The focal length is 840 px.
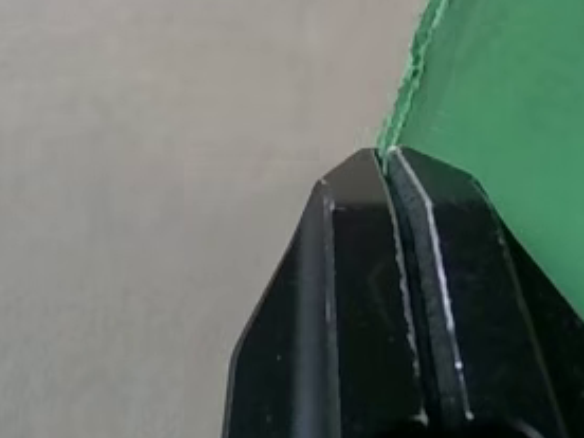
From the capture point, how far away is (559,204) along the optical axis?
0.104 m

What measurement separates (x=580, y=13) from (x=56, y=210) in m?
0.073

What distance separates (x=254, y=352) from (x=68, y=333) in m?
0.034

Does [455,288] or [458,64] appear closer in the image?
[455,288]

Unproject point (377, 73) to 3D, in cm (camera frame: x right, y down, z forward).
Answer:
(1.1, -1.9, 10.8)

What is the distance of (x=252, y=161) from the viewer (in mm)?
104

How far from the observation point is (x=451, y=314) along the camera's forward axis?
0.066 meters

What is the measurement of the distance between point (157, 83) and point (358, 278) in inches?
1.88

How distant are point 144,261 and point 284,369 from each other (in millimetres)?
37

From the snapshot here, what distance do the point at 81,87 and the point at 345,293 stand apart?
53 millimetres

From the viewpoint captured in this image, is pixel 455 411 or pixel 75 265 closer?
pixel 455 411

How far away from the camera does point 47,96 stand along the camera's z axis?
0.347 feet

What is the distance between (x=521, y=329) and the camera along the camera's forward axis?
6.6 cm

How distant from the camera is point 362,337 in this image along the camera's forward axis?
0.066 meters

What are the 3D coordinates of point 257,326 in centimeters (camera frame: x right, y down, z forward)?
(-0.3, 0.9, 7.5)

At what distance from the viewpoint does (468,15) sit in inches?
4.37

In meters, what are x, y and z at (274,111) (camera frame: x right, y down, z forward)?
(-0.002, -0.014, 0.106)

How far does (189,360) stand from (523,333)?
0.142 ft

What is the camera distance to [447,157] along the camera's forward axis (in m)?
0.106

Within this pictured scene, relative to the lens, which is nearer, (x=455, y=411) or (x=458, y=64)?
(x=455, y=411)

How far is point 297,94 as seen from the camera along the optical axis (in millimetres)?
107
